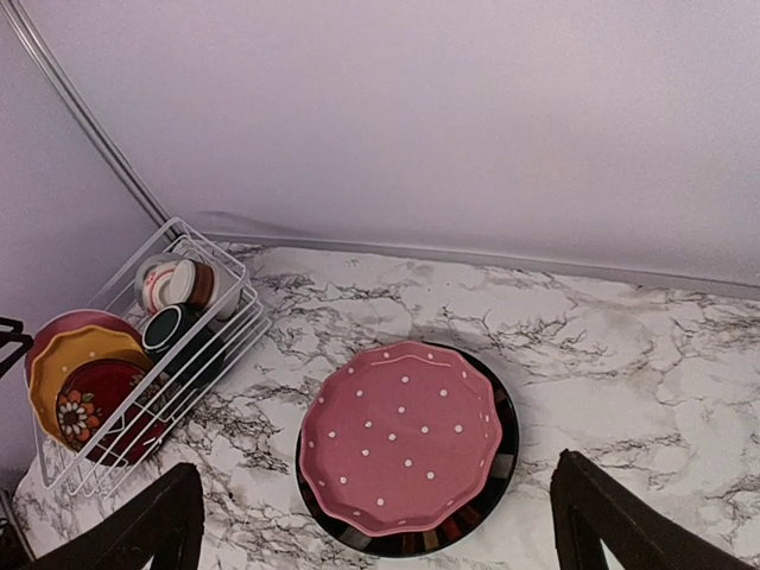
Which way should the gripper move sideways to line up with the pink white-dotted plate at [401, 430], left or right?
right
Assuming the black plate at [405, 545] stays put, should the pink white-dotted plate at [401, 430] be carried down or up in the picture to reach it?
down
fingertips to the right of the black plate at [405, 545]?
no
